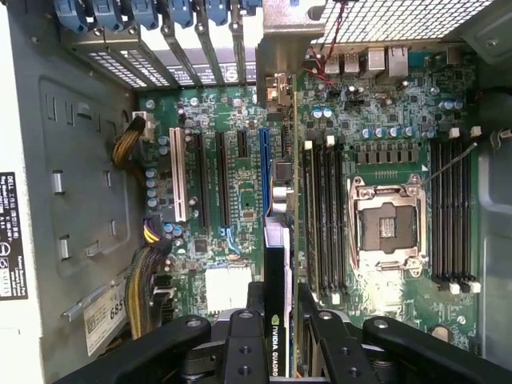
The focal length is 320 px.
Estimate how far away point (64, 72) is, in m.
0.190
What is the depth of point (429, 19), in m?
0.222
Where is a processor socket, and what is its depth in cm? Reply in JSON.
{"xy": [386, 214], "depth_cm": 30.4}
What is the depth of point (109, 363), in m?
0.083
